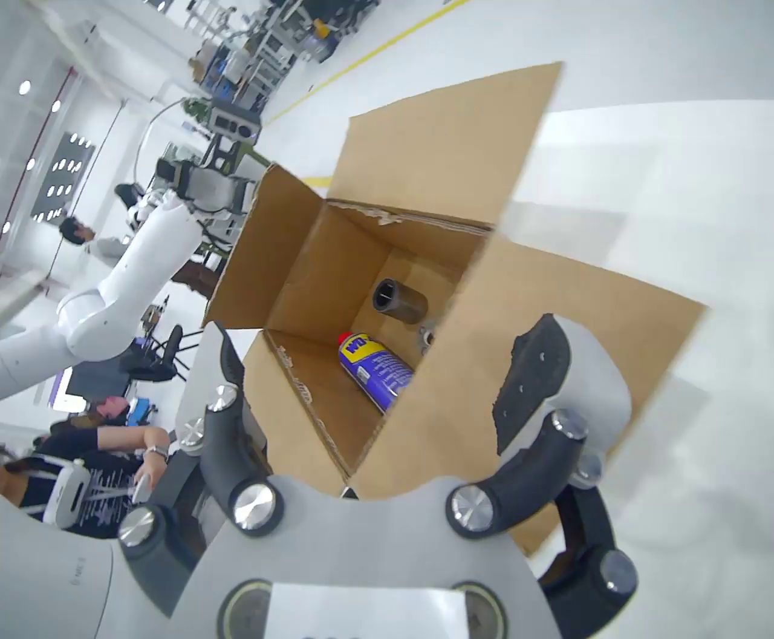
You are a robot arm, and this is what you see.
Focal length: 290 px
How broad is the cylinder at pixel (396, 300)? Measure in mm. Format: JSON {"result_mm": 48}
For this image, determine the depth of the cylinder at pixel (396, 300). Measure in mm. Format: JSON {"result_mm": 394}
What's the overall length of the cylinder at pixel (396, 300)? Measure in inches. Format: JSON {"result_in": 3.3}
